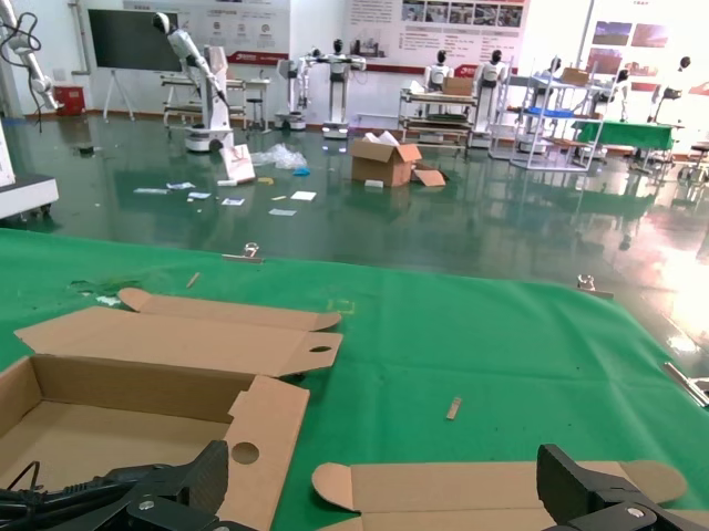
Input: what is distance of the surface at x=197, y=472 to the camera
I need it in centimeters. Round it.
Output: approx. 13 centimetres
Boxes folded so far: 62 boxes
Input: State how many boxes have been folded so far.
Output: 62 boxes
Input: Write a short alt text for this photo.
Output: Open cardboard boxes on a green-covered table, with several robots and scattered litter in the room beyond.
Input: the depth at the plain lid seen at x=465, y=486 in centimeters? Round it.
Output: approx. 36 centimetres
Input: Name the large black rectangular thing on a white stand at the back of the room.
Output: a display screen
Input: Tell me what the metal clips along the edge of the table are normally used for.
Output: holding the cloth in place
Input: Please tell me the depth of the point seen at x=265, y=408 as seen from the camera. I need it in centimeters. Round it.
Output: approx. 35 centimetres
